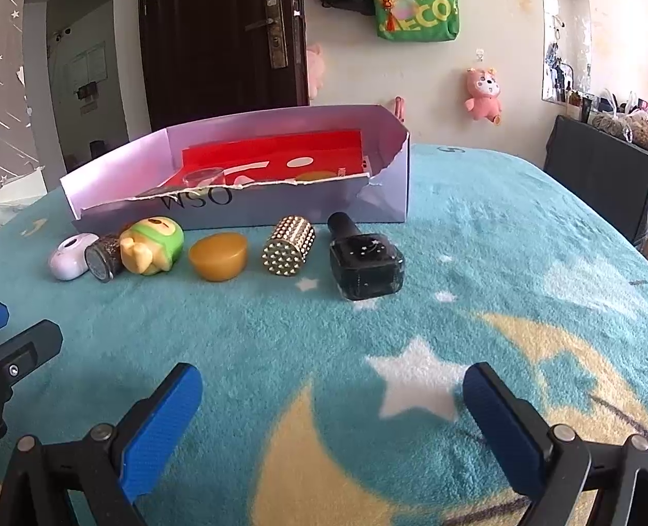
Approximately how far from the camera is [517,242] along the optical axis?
19.5 centimetres

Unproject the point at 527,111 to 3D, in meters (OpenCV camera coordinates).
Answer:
(0.885, -0.681, 1.071)

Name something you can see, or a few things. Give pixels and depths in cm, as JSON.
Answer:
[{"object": "studded gold cylinder", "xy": [288, 245], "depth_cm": 16.9}, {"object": "black bottle", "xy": [365, 265], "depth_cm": 14.9}]

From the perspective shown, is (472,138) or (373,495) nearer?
(373,495)

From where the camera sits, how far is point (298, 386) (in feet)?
0.38

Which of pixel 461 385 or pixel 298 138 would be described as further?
pixel 298 138

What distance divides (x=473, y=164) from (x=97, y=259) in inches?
16.11

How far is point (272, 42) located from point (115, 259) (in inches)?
37.40

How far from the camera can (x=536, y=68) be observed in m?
0.95

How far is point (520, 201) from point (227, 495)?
31.3 centimetres

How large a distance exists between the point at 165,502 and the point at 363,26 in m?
1.38

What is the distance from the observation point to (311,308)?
15.4 centimetres

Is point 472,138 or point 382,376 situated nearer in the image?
point 382,376

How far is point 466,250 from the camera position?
18.9cm

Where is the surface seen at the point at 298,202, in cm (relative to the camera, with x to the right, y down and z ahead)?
(-1.8, -4.2, 21.5)

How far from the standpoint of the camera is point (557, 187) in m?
0.30

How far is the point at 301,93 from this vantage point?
3.023 ft

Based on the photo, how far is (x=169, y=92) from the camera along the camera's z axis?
108.8cm
